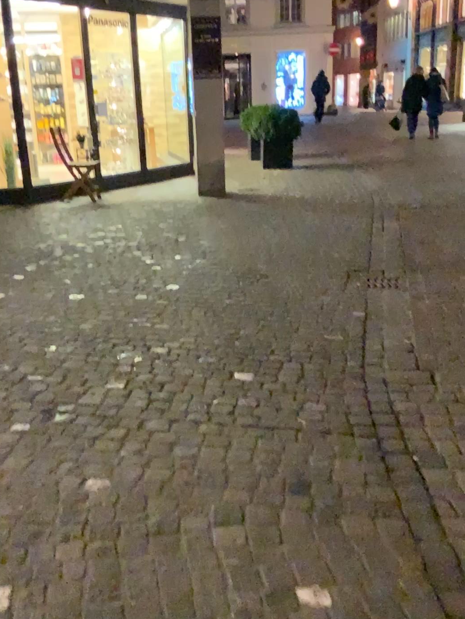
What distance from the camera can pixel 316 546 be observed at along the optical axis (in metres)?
2.12

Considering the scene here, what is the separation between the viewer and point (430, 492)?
2.42 meters

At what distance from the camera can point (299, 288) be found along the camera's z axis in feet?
16.0

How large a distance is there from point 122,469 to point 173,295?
7.54 feet

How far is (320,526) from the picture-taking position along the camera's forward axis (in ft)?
7.31

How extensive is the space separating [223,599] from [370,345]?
215 cm

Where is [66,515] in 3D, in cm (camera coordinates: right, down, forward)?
(-54, 67, 225)

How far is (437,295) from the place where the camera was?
4570 millimetres

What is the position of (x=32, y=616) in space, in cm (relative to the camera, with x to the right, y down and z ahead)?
(-52, 80, 181)

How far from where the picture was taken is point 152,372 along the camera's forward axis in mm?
3460

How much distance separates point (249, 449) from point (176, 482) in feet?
1.21

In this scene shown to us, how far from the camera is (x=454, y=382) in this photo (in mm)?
3302

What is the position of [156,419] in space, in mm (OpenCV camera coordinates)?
(-321, 464, 2960)

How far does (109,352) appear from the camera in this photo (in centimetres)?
373

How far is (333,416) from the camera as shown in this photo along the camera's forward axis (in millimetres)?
3010

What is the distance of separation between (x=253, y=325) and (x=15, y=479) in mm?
1967
